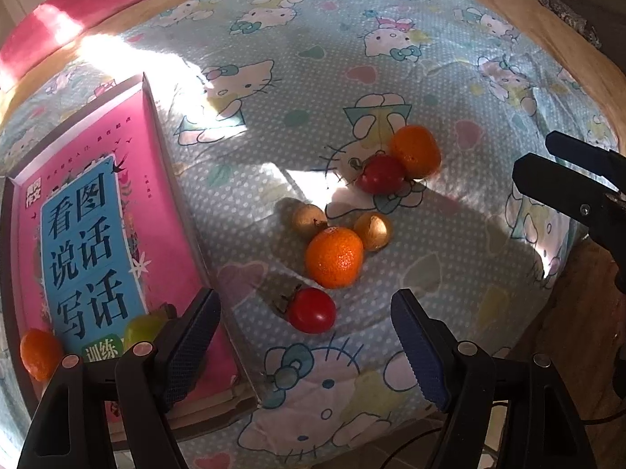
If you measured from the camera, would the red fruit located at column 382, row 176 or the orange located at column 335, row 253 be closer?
The orange.

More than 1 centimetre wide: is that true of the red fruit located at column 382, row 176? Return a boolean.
True

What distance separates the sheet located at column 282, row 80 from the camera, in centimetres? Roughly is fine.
Approximately 25 centimetres.

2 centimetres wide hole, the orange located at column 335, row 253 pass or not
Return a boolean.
False

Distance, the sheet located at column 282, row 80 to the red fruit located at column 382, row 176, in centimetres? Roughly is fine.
Approximately 15 centimetres.

